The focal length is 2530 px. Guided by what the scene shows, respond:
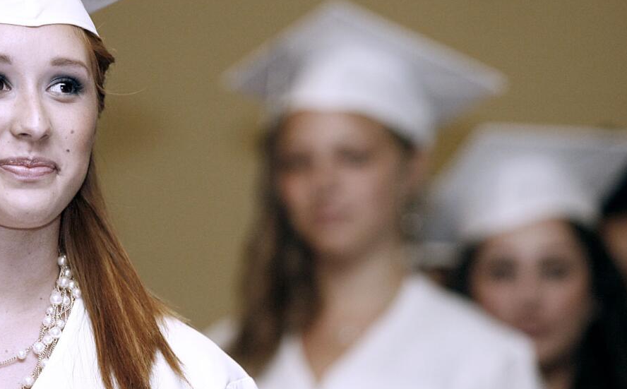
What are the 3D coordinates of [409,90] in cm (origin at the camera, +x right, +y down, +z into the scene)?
(33, -36, 876)

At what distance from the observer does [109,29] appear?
8.97 metres

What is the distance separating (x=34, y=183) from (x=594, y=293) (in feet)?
19.4

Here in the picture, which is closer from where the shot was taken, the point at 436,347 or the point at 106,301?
the point at 106,301

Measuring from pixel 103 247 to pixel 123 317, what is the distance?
17 centimetres

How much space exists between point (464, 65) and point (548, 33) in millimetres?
725

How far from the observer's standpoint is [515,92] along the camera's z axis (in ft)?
31.4

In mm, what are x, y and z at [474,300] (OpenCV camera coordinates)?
(579, 382, 9155)

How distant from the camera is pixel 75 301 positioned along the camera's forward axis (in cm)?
388

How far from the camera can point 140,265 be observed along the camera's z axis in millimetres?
8991

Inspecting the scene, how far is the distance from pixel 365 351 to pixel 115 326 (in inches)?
196

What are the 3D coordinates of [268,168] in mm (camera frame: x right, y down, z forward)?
(-159, -93, 9014)

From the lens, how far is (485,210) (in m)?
9.18

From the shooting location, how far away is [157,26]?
9.10 metres

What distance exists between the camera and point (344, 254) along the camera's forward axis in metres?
8.91

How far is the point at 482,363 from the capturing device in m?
8.63

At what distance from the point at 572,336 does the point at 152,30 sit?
6.17 feet

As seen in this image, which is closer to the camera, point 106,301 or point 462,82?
point 106,301

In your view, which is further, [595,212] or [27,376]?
[595,212]

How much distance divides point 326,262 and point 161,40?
1.01 meters

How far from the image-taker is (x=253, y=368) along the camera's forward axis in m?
8.77
